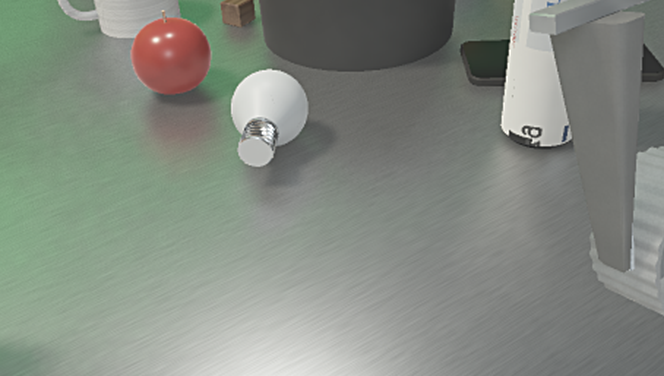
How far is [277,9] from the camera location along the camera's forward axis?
61.9 centimetres

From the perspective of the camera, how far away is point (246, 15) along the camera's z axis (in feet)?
2.347

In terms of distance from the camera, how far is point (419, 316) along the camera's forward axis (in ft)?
1.273

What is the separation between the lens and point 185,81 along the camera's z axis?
0.576 meters

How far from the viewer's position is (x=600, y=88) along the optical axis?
21.7 centimetres
